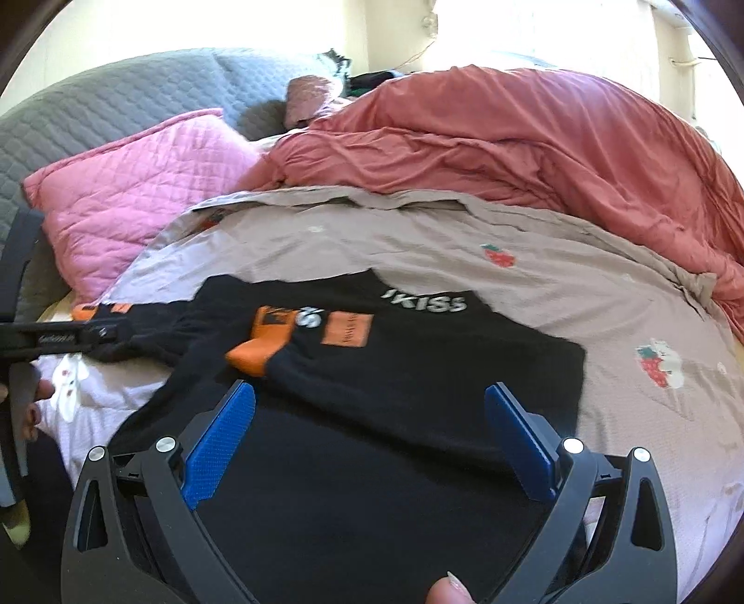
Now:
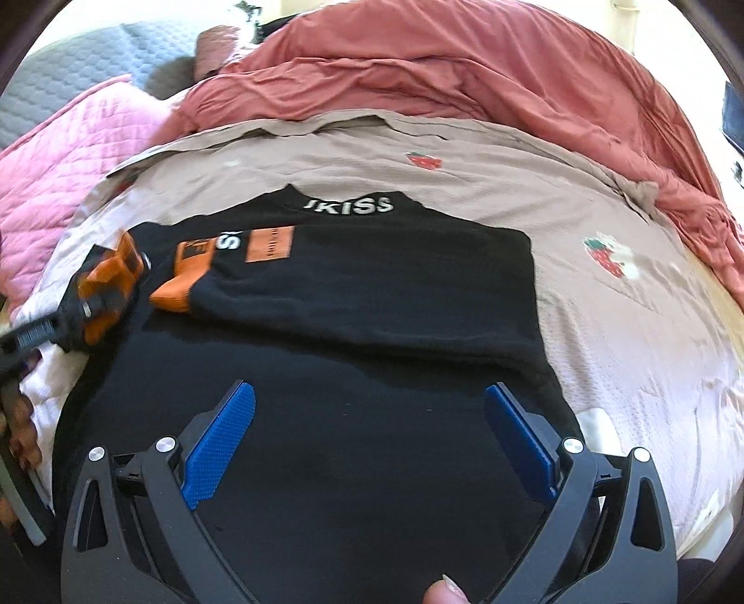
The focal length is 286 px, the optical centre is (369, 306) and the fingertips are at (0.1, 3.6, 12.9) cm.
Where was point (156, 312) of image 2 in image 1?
[229, 368]
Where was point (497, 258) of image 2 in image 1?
[549, 371]
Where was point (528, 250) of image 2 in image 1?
[580, 363]
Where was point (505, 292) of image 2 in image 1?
[548, 406]
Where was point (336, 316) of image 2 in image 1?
[395, 414]
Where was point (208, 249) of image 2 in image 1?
[287, 321]
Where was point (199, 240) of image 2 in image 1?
[280, 310]
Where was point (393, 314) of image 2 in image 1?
[446, 420]
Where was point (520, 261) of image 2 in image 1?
[569, 375]
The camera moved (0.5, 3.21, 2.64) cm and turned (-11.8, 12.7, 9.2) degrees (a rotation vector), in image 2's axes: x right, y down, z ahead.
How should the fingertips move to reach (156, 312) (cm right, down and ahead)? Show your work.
Match in image 1: (229, 368)
Lens distortion: too large to triangulate
Estimated depth ~ 20.2 cm
Right of the camera ~ -18.9 cm
Down from the camera ~ 0.6 cm
From the fingertips = (right, down, depth) - fingertips = (-18.9, 0.6, 20.2) - (0.1, 3.6, 12.9) = (-19.0, -3.0, 7.3) cm
Would closing now pinch that exact spot? no
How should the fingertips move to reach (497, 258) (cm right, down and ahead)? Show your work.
Match in image 1: (549, 371)
Lens distortion: too large to triangulate
Estimated depth ~ 24.1 cm
Right of the camera ~ 11.8 cm
Down from the camera ~ -4.4 cm
From the fingertips = (right, down, depth) - fingertips = (11.8, -4.4, 24.1) - (0.1, 3.6, 12.9) = (11.7, -8.0, 11.2) cm
Would closing now pinch that exact spot? no
